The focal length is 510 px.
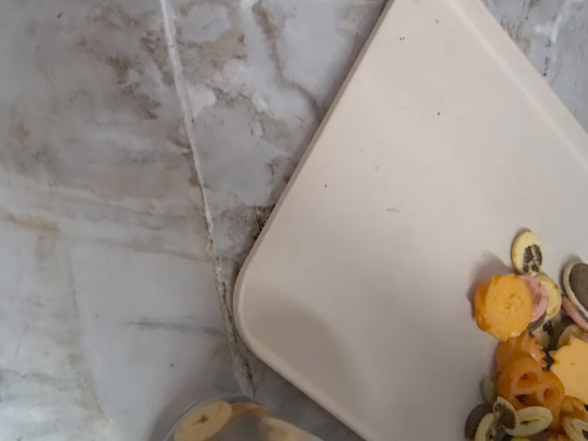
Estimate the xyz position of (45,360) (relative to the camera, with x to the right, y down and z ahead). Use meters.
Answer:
(-0.119, 0.064, 0.225)

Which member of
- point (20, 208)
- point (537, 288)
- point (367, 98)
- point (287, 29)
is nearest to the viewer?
point (20, 208)

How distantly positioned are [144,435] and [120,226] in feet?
0.334

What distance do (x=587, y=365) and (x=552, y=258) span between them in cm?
7.1

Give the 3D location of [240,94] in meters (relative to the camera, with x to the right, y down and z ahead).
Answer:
(-0.032, -0.066, 0.286)

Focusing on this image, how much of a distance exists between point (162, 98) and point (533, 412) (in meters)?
0.312

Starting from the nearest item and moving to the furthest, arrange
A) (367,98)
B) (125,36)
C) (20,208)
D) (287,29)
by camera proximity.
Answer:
(20,208) < (125,36) < (287,29) < (367,98)

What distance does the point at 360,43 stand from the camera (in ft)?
1.103

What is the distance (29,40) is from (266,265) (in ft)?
0.550

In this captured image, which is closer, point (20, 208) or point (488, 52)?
point (20, 208)

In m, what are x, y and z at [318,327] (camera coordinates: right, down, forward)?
(0.010, 0.059, 0.317)

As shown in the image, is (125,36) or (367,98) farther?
(367,98)

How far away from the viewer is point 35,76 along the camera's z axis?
8.57 inches

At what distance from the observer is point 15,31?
0.694ft

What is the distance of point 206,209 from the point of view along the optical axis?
0.902 ft

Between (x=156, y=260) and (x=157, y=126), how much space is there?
0.216 ft

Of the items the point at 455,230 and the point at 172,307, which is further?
the point at 455,230

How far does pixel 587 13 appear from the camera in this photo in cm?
47.2

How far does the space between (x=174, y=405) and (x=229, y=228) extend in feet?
0.305

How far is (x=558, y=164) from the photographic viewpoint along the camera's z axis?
449mm

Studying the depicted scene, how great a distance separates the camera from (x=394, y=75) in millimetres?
349

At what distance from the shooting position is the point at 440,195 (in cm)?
37.5

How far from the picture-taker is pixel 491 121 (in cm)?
40.4
